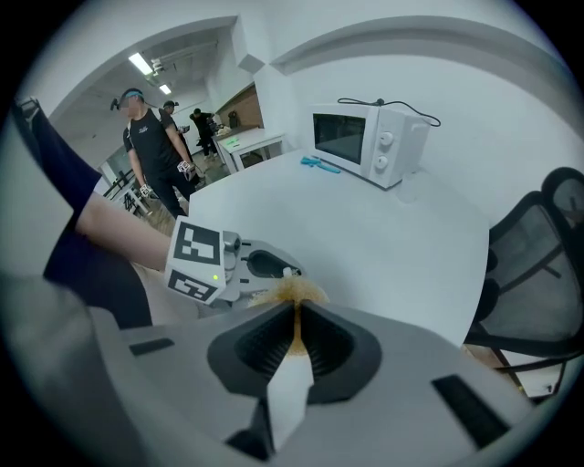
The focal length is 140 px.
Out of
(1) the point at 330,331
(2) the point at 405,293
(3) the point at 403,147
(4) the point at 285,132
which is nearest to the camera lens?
(1) the point at 330,331

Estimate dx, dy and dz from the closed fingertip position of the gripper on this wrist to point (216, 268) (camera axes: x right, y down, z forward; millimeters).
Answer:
(-79, -14, 26)

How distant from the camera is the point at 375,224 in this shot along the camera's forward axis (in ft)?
1.118

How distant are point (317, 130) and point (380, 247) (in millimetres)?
550

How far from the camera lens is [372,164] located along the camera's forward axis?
0.401m

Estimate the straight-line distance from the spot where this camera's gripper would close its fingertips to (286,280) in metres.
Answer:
0.022

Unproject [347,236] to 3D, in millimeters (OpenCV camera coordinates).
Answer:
(126, 11, 329)

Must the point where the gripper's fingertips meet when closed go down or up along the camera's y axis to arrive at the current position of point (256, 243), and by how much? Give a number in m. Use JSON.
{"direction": "up", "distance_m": 0.034}

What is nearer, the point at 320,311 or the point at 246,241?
the point at 320,311

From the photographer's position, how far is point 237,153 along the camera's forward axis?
1.052 m

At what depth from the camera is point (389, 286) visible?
237 millimetres

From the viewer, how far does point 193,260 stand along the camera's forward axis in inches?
4.68

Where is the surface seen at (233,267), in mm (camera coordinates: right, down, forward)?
(-82, 46, 164)

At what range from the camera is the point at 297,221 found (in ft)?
1.256

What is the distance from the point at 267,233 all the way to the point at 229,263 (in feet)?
0.682

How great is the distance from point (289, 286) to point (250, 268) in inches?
3.73

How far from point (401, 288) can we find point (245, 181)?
26.58 inches

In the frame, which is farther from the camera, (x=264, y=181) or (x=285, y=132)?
(x=285, y=132)

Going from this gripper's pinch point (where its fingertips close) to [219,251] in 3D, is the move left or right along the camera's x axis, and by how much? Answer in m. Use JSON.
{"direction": "left", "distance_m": 0.085}

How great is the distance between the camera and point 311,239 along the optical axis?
339mm

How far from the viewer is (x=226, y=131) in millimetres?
1980

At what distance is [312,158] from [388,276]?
2.093ft

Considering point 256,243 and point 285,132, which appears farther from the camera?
point 285,132

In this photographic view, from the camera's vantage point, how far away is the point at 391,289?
0.763 feet

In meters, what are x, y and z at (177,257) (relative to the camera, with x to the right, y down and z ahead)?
(-0.115, 0.025, 0.107)

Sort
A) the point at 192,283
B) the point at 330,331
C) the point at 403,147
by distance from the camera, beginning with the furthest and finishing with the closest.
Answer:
1. the point at 403,147
2. the point at 192,283
3. the point at 330,331

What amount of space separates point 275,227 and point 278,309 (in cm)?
30.0
